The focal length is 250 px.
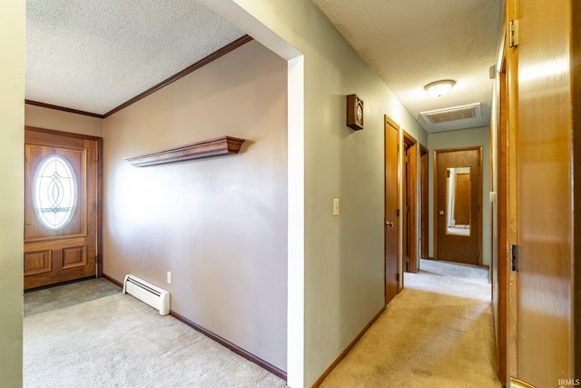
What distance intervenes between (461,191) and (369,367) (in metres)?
4.17

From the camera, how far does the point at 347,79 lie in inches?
81.8

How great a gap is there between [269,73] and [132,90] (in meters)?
2.14

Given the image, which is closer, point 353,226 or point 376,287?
point 353,226

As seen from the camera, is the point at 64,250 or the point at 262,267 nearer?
the point at 262,267

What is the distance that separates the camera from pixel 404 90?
3025 millimetres

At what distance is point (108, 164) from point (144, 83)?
5.28 feet

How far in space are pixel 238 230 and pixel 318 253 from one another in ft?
2.24

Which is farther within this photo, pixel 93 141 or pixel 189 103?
pixel 93 141

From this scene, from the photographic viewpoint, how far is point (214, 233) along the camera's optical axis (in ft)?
7.24

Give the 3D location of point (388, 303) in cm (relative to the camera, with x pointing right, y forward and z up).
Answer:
(115, 299, -129)

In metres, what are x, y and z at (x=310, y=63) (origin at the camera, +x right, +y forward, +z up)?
(0.13, 1.63, 0.84)

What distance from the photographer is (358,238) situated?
2.27 metres

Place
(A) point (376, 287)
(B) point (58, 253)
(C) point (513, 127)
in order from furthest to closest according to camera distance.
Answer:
(B) point (58, 253), (A) point (376, 287), (C) point (513, 127)

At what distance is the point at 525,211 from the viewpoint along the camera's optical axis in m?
0.88

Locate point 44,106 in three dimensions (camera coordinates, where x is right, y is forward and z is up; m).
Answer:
(-3.31, 3.42, 1.17)

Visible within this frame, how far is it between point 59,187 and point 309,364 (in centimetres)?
408

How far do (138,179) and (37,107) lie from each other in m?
1.78

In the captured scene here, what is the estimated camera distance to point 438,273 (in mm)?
4180

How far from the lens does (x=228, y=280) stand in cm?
211

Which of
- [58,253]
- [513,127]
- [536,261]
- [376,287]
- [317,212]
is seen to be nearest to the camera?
[536,261]

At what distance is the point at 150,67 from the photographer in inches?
98.8

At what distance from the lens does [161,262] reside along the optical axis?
9.14ft
